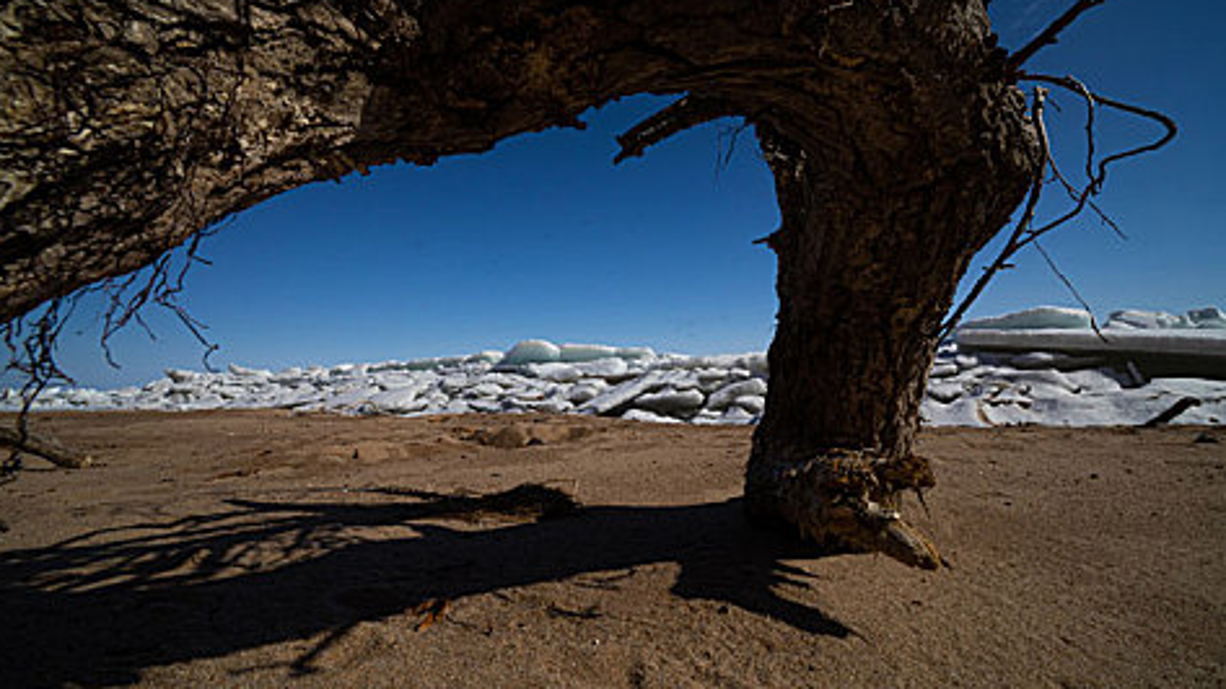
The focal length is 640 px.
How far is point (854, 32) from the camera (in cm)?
124.8
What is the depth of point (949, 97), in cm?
134.6
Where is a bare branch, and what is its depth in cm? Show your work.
Pixel: (1019, 226)
Endpoints: (944, 335), (1048, 91)
Size in the image = √((1048 − 944)² + (335 − 91)²) = 265 px
Real size ≈ 57.5 cm
Depth = focal length × real size / size in the image = 640 × 57.5 / 265 = 138.9 cm
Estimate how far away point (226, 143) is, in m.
0.987
